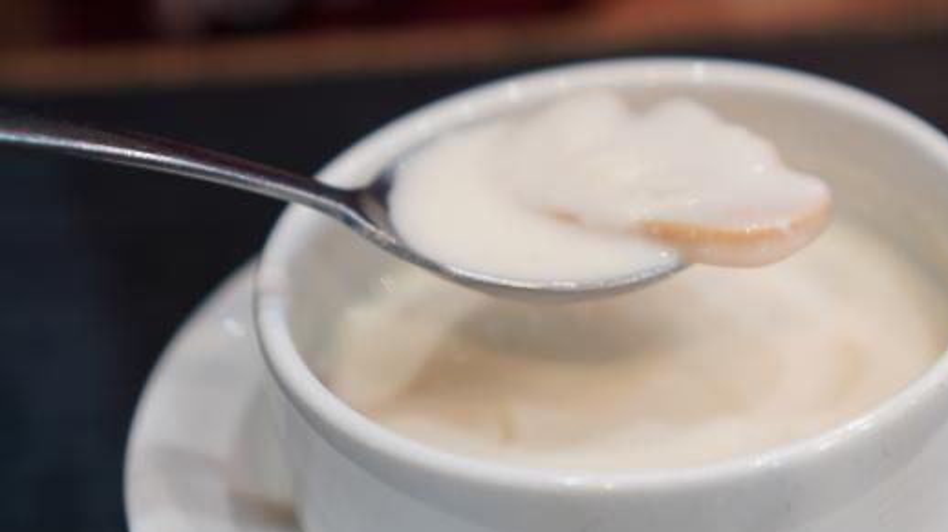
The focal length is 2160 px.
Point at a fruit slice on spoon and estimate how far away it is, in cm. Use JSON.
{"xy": [663, 178], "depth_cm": 29.8}
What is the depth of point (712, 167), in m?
0.299
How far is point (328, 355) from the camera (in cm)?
30.8
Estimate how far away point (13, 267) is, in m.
0.384
